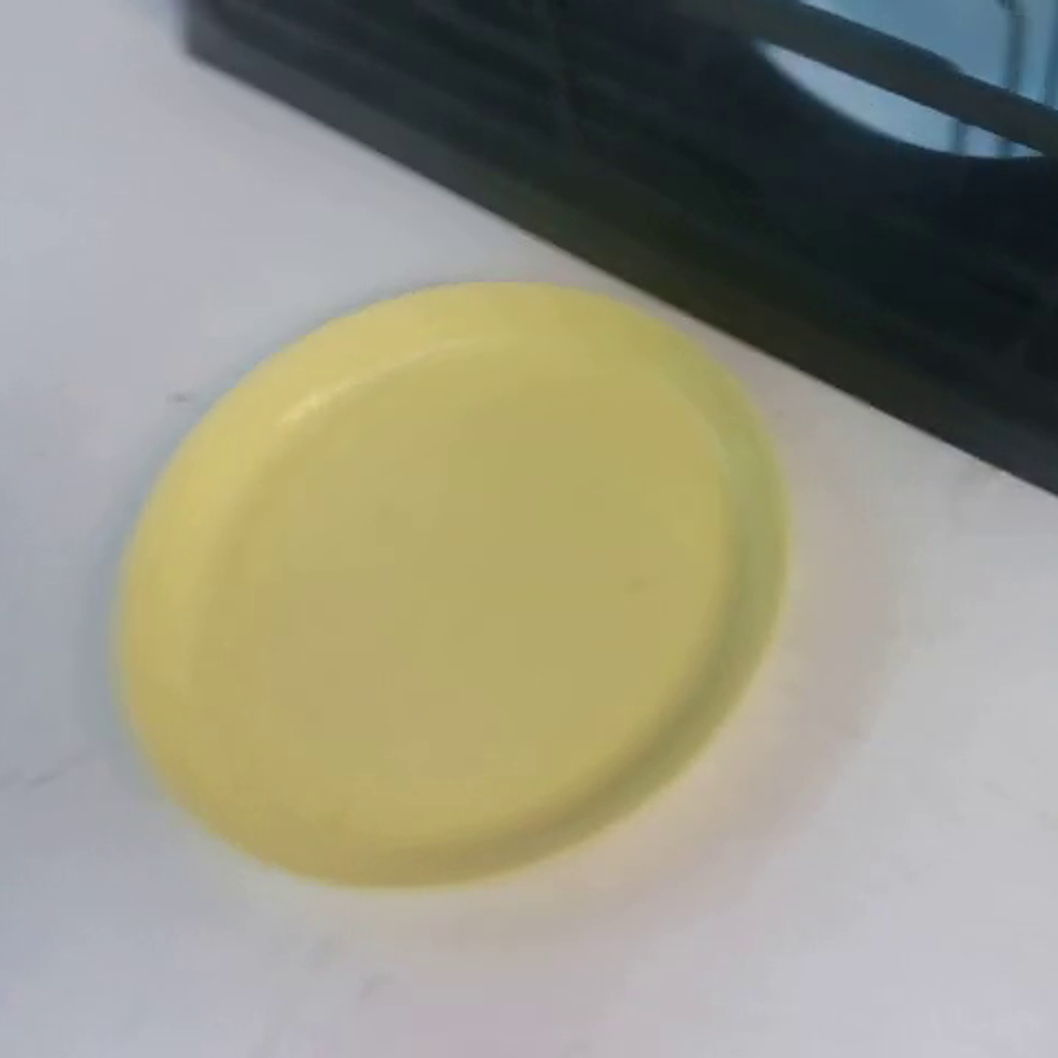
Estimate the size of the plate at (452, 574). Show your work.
Actual size ≈ 19.4 cm
Edges: (138, 739), (761, 428)
Size in the image = √((761 - 138)² + (739 - 428)²) = 696 px
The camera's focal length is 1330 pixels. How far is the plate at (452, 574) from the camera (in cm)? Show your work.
Distance from the camera = focal length · actual size / size in the image = 1330 · 19.4 / 696 = 37.1 cm
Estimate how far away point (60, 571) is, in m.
0.409
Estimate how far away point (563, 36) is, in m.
0.445
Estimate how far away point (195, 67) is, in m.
0.510
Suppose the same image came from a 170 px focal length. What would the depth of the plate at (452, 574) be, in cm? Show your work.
Distance from the camera = focal length · actual size / size in the image = 170 · 19.4 / 696 = 4.7 cm
